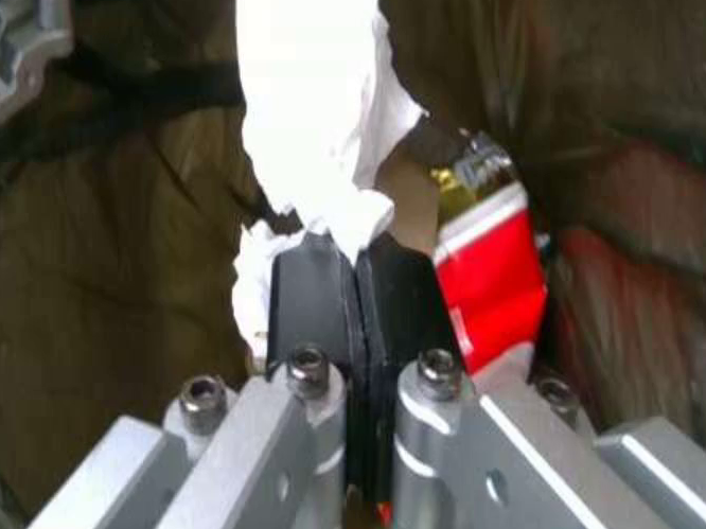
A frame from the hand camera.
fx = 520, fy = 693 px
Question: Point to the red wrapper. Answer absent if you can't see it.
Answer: (486, 271)

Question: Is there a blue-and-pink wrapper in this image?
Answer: no

